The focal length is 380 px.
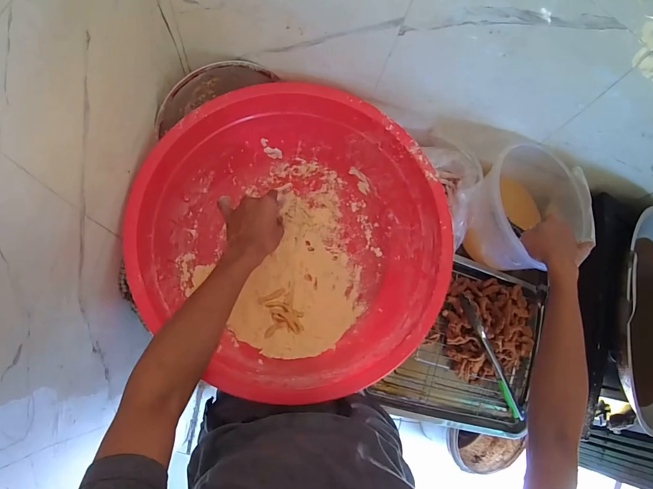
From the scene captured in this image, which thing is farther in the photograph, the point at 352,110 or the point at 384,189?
the point at 384,189

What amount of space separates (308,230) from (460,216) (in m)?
0.256

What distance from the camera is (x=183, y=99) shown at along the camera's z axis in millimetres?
515

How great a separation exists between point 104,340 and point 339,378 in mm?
332

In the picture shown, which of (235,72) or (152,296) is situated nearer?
(152,296)

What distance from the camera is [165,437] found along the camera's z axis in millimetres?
266

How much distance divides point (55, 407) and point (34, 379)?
0.069 meters

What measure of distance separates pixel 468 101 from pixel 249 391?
51.6 centimetres

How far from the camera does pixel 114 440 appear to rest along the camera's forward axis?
24.4 cm

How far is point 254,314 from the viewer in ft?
1.887

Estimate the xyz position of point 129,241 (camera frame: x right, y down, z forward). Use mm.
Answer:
(-250, -8, 432)

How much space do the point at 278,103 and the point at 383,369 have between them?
40.1 centimetres

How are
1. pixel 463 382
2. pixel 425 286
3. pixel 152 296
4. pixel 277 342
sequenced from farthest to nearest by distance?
pixel 463 382, pixel 277 342, pixel 425 286, pixel 152 296

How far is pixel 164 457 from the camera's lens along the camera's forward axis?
0.246 m

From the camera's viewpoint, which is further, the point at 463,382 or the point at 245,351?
the point at 463,382

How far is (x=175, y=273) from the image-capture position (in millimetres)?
526

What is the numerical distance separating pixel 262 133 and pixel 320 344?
1.147ft

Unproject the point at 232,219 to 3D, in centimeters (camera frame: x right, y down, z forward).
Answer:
(-13.2, -3.7, 51.5)

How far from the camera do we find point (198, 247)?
0.590m

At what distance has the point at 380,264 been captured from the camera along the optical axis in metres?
0.619

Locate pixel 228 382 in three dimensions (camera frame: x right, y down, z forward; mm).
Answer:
(-119, 173, 432)

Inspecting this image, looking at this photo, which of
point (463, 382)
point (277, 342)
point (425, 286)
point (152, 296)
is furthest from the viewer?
point (463, 382)

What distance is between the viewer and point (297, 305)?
591 mm
